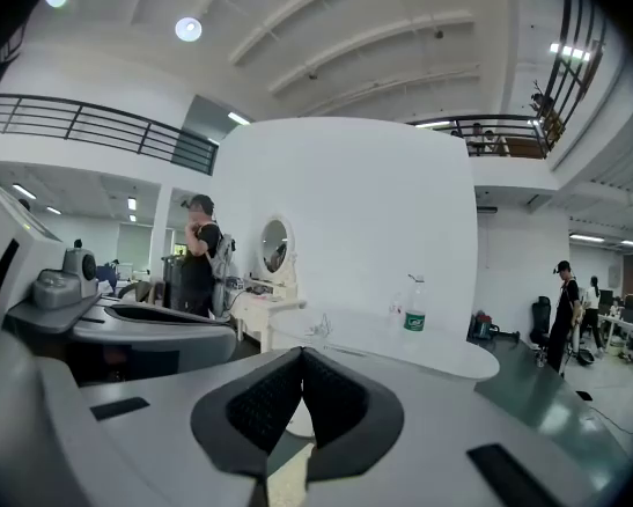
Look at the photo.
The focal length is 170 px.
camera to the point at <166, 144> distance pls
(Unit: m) Its depth is about 2.3 metres.
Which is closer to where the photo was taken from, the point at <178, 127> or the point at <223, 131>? That's the point at <178, 127>.
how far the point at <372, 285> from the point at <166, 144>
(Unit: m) Roughly 4.0 metres.
